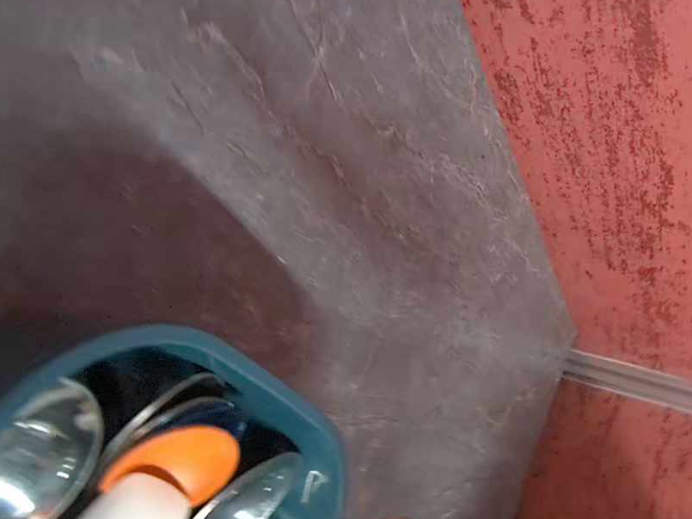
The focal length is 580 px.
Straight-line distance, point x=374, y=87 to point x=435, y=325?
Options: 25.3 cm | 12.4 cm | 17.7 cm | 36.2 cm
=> 17.7 cm
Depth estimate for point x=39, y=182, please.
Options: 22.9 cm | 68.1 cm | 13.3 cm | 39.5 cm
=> 22.9 cm
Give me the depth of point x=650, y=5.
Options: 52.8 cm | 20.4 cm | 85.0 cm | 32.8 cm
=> 32.8 cm
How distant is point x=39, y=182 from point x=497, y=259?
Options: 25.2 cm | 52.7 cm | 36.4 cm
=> 36.4 cm
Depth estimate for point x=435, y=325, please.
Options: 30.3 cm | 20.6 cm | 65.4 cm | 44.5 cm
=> 44.5 cm
